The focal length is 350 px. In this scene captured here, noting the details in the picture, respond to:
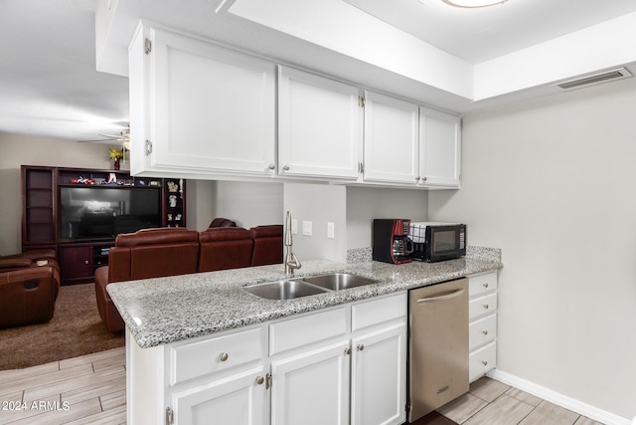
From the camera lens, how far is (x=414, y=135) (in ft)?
8.52

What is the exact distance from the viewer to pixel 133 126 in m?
1.65

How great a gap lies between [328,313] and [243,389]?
487mm

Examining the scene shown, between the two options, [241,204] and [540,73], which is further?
[241,204]

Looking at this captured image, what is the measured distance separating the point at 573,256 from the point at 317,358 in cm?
189

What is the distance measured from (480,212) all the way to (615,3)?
5.00ft

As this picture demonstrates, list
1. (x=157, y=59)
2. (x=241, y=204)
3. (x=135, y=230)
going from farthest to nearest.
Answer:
(x=135, y=230) → (x=241, y=204) → (x=157, y=59)

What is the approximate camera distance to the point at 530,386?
2.53 m

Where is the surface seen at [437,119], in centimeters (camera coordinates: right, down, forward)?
(94, -72, 277)

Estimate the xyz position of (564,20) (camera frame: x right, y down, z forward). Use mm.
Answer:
(1373, -1066, 1964)

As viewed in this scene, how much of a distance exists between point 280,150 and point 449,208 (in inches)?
71.9

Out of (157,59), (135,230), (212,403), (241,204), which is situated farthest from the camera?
(135,230)

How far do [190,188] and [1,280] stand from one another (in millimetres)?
4272

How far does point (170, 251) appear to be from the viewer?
11.2 feet

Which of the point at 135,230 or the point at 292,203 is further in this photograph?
the point at 135,230

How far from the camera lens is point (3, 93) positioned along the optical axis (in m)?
3.79

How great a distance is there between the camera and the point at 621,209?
7.03ft

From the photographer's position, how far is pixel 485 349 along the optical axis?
8.52 ft

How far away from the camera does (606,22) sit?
6.49ft

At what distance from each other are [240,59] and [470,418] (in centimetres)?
249

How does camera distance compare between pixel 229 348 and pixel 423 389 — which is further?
pixel 423 389

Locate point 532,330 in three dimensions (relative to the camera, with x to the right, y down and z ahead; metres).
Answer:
(1.54, 0.85, 2.54)

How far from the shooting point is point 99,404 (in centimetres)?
240
